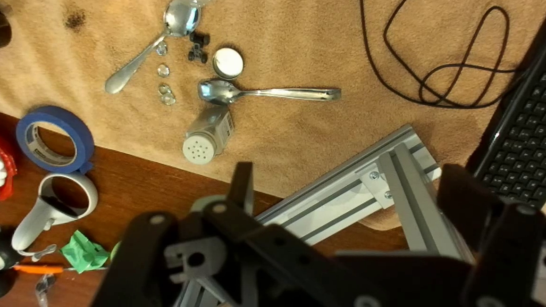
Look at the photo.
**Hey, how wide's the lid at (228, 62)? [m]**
To fit around the lid at (228, 62), the fingers should spread 0.044m.

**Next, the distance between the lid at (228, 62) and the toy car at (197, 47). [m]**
Between the lid at (228, 62) and the toy car at (197, 47), the distance is 0.045m.

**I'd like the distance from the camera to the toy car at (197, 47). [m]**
Relative to the camera, the toy car at (197, 47) sits at a depth of 0.465m.

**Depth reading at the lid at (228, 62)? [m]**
Seen from the camera, the lid at (228, 62) lies at a depth of 0.481m.

